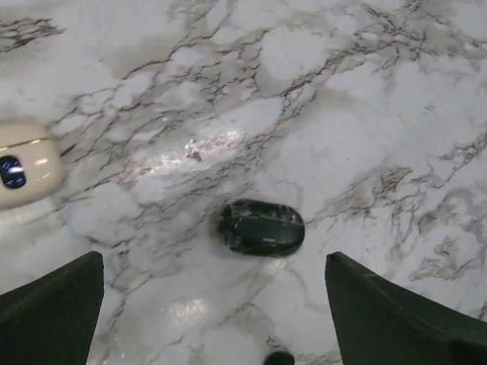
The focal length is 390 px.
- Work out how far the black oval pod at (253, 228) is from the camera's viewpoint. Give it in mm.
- Estimated at 266 millimetres.
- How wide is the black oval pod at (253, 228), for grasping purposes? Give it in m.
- My estimate is 0.038 metres.
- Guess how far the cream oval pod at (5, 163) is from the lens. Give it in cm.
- Looks like 21.0 centimetres.
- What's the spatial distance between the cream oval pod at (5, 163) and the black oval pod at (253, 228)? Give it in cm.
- approx 15.4 centimetres
